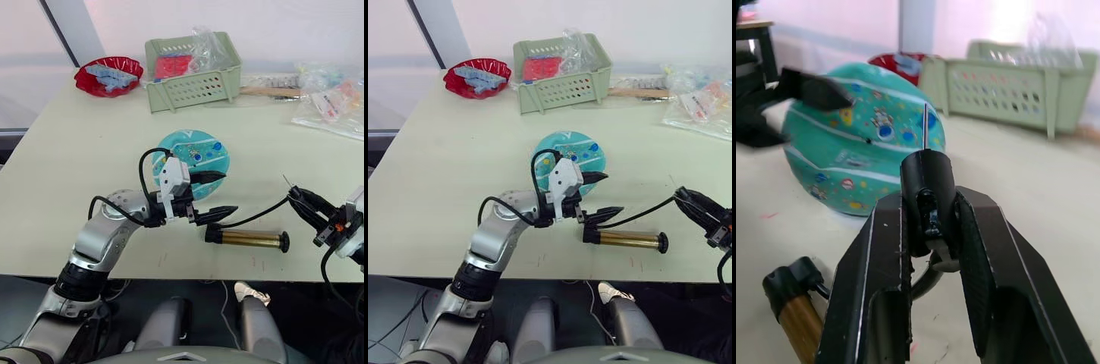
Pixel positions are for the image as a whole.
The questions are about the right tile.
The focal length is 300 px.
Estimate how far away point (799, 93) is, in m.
0.259
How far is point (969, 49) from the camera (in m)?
0.732
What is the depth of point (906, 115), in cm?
30.7
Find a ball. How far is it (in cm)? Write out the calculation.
Pixel: (861, 144)
Endpoints: (801, 184), (915, 86)
Span in pixels = √((915 - 801)² + (184 - 86)²) = 150 px
True span ≈ 15.3 cm
Depth = focal length × true span / span in pixels = 300 × 15.3 / 150 = 30.6 cm
